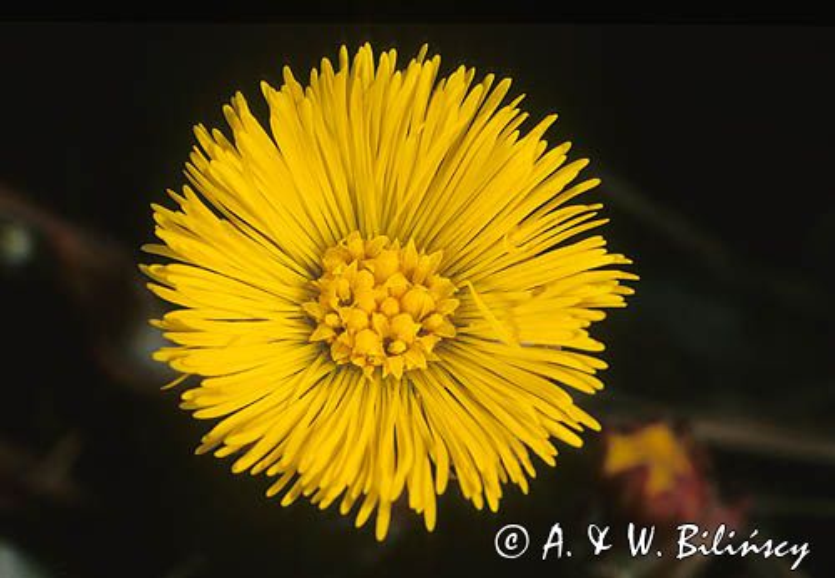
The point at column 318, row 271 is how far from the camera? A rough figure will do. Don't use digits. nine centimetres
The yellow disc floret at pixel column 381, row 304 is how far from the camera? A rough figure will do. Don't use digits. nine centimetres
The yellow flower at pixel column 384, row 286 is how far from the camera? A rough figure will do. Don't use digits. nine centimetres
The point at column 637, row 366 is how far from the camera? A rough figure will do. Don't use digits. ten centimetres
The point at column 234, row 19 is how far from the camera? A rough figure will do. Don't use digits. ten centimetres
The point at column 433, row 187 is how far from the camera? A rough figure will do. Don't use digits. nine centimetres
